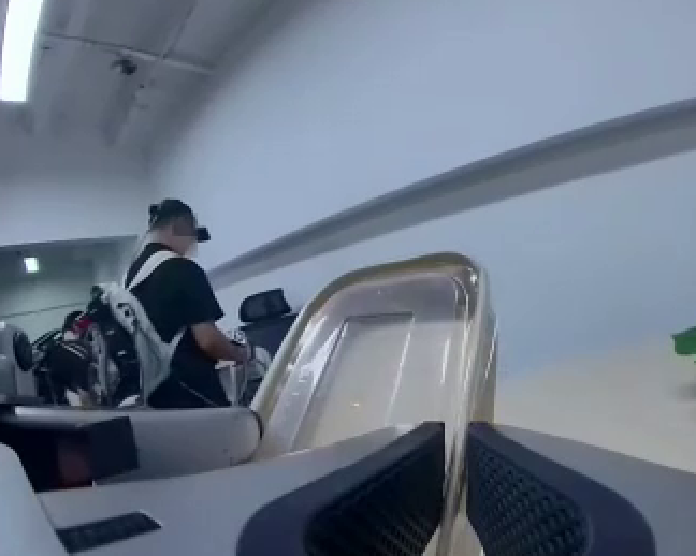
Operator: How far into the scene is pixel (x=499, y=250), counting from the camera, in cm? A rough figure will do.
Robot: 124
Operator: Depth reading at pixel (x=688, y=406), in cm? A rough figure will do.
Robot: 34
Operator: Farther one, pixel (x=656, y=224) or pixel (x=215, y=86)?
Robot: pixel (x=215, y=86)
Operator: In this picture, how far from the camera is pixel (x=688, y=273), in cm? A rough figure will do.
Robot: 73
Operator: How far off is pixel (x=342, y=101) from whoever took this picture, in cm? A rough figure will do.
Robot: 152
